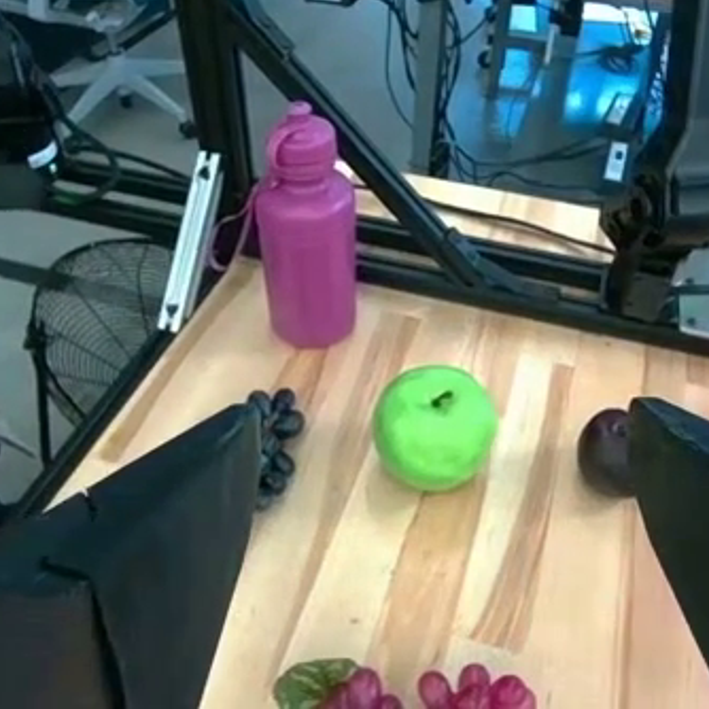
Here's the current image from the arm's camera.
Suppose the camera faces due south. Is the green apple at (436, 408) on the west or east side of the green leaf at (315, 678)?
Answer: West
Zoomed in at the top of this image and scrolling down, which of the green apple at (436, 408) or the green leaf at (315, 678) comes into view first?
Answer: The green apple
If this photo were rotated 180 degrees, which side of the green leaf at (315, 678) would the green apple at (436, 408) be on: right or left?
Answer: Left
